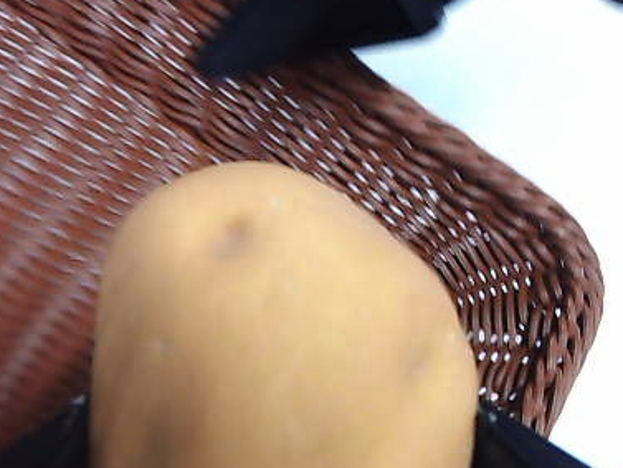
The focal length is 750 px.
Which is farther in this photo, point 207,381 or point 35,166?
point 35,166

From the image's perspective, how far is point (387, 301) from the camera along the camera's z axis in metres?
0.10

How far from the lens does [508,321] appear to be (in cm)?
28.6

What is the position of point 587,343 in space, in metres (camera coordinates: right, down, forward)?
(0.096, 0.038, 0.265)

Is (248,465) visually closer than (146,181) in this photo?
Yes

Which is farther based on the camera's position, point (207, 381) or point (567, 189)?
point (567, 189)

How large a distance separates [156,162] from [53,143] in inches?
1.53

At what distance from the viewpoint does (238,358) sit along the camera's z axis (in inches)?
3.65

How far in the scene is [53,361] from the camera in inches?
10.05

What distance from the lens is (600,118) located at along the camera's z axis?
0.43 meters

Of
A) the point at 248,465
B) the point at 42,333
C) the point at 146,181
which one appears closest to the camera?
the point at 248,465

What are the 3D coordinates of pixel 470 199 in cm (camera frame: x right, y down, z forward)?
(5.8, -1.3, 27.7)

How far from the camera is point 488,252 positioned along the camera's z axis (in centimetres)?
28.9

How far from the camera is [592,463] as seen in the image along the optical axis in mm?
342

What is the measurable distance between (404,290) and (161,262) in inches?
1.35

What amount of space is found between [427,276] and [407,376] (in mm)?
19

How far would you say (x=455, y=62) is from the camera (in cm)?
42.8

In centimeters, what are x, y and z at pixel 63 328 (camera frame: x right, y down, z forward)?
(-8.7, 3.3, 26.0)

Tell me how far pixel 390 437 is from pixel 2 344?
0.19m

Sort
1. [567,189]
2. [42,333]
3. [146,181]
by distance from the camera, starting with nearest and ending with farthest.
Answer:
[42,333]
[146,181]
[567,189]

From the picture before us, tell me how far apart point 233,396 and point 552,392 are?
0.19 metres

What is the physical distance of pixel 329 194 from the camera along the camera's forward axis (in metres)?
0.12

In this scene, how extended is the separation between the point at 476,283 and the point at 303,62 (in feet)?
0.36
